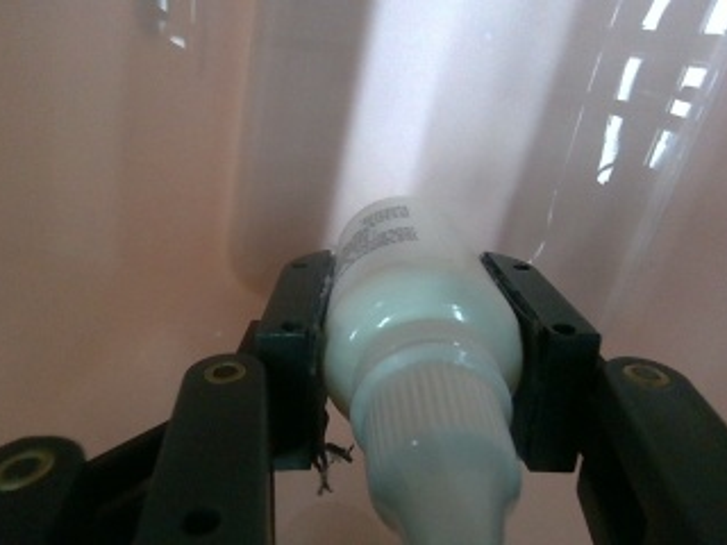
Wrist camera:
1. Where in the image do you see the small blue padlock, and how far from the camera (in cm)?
There isn't a small blue padlock in this view.
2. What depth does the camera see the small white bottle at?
7.3 centimetres
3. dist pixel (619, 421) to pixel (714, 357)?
14.5 centimetres
